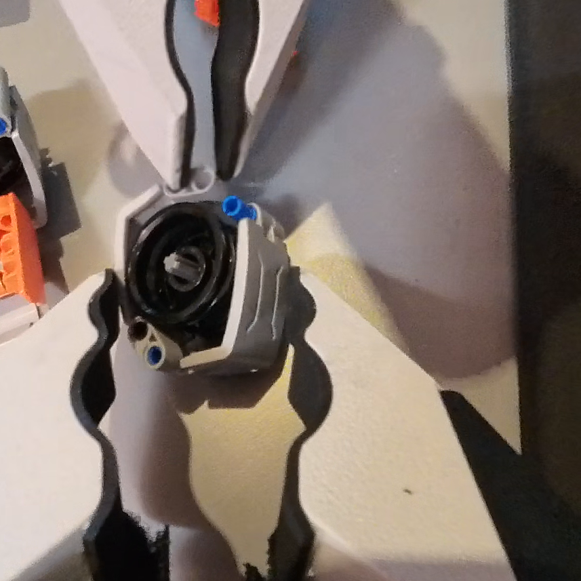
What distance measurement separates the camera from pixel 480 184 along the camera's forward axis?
170mm

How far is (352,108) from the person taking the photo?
17.9 centimetres

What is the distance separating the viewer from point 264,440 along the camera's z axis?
0.15 m

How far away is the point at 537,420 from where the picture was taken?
14.3cm

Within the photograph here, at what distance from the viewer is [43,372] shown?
0.293 ft

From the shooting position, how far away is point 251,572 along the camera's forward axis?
13.6cm
